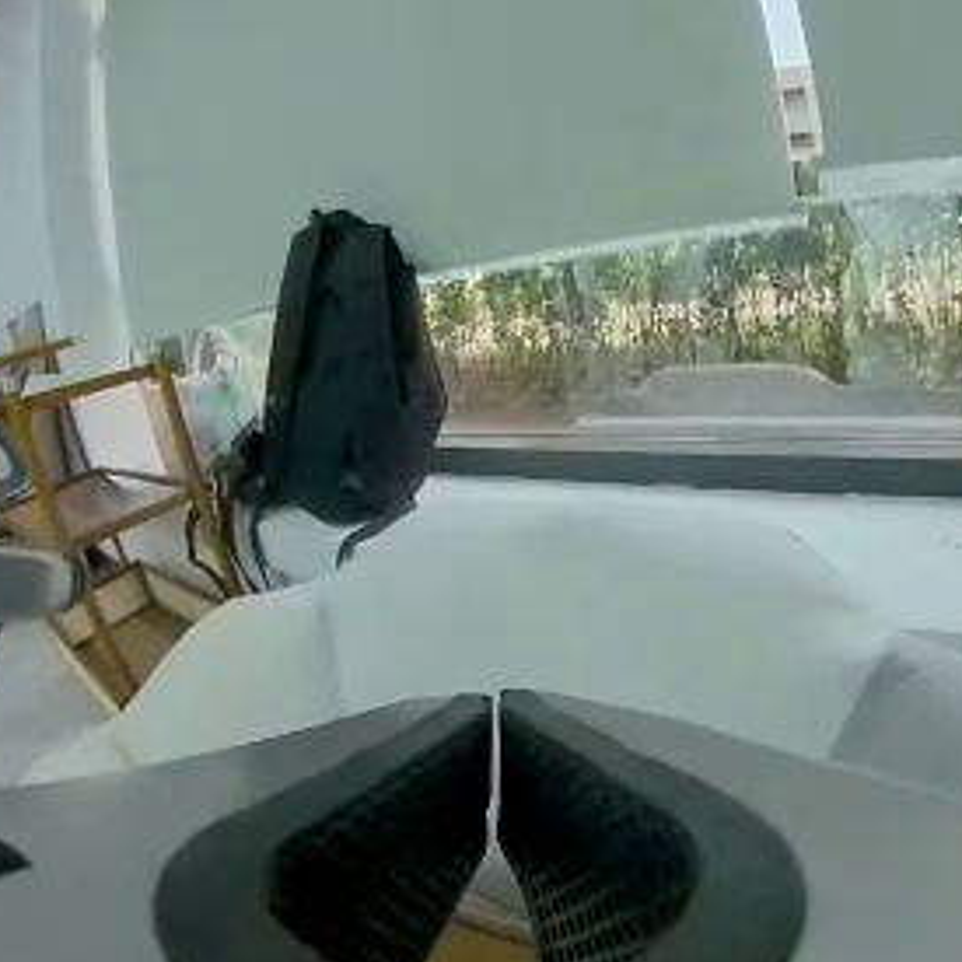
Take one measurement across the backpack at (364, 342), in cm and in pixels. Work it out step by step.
Actual size ≈ 45.5 cm
Opposite edges: (318, 520), (392, 235)
Size in the image = √((392 - 318)² + (520 - 235)²) = 294 px
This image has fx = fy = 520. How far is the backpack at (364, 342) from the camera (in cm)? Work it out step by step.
Depth = focal length × actual size / size in the image = 520 × 45.5 / 294 = 80.5 cm
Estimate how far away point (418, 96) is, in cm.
73.3
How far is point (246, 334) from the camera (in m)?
1.125
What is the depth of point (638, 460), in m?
0.772
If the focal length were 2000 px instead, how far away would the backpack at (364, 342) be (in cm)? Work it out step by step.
Depth = focal length × actual size / size in the image = 2000 × 45.5 / 294 = 309.5 cm
